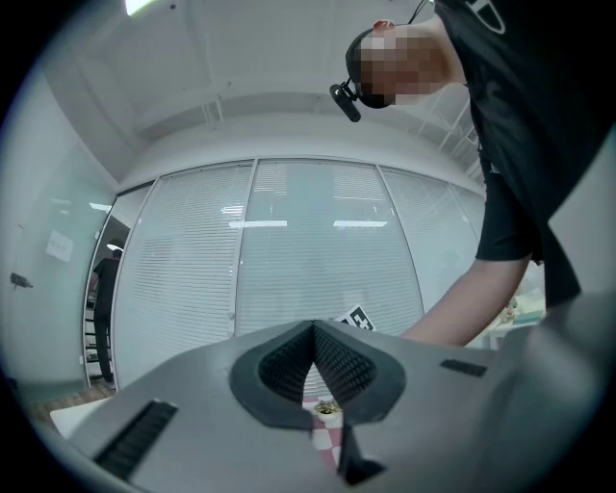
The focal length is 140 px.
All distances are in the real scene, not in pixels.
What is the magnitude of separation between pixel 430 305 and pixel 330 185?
1.096 metres

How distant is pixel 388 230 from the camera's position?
92.4 cm

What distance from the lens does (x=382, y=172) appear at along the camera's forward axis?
115.8 centimetres

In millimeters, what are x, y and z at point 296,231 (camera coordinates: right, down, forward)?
(-77, -97, 873)

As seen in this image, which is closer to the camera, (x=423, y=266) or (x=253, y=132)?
(x=423, y=266)

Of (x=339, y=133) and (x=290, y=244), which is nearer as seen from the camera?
(x=290, y=244)

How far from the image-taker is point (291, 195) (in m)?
0.973

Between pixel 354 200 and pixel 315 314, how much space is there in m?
0.799

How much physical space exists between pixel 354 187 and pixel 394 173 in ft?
1.726

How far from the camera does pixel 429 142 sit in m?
1.637

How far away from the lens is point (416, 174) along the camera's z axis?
1.218 metres

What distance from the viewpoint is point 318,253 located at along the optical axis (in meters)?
0.827

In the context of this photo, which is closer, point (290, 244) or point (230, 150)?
point (290, 244)

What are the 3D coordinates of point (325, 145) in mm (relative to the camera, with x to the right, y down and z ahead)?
(154, -974, 1217)

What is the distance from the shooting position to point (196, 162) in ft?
3.478

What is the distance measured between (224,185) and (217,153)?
0.485m

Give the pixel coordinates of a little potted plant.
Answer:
(327, 408)

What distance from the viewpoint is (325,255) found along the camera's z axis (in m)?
0.826

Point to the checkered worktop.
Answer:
(320, 442)
